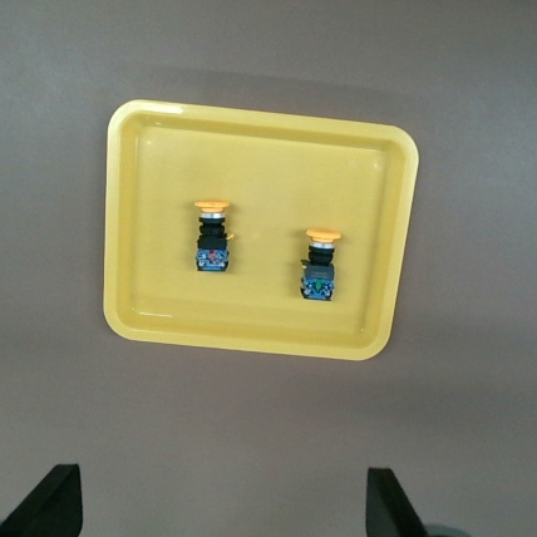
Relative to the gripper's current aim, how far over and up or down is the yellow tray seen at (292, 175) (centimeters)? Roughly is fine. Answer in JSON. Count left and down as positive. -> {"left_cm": -5, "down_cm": -16}
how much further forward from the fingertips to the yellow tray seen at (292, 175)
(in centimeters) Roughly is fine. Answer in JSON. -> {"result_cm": 41}
